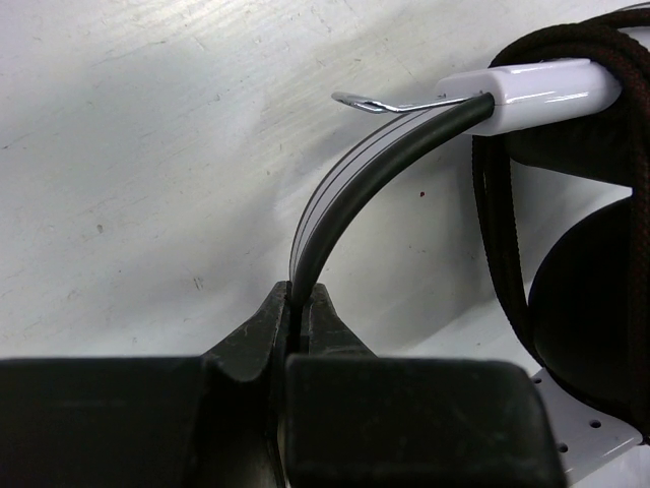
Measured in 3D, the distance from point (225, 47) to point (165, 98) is 3 cm.
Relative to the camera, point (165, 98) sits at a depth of 14 cm.
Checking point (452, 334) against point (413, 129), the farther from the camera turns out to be point (452, 334).
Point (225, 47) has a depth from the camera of 14 cm.
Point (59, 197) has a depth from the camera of 15 cm.
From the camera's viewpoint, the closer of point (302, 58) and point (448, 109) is point (448, 109).
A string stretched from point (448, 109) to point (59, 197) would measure 14 cm.
